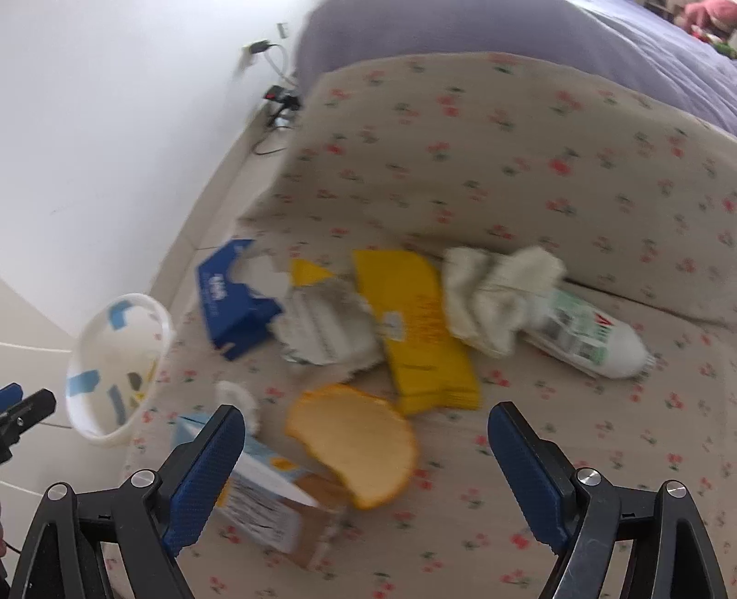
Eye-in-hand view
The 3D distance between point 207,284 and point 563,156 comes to 308 mm.
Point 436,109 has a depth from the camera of 159 mm.
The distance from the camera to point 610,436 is 155 mm.
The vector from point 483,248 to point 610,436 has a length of 170 mm.
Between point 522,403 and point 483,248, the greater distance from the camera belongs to point 483,248.
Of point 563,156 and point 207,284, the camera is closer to point 563,156.
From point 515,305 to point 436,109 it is 131 mm.
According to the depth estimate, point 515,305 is 171 mm from the camera.
